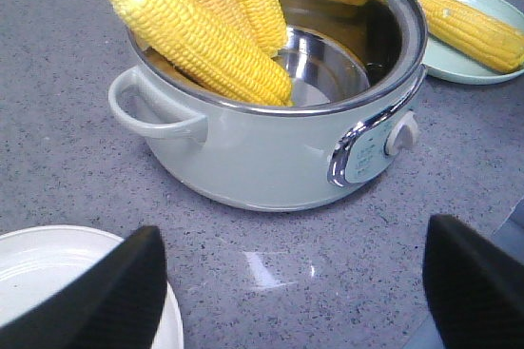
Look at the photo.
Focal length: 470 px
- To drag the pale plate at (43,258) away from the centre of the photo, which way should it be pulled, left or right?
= left
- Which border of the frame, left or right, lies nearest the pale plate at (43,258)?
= left
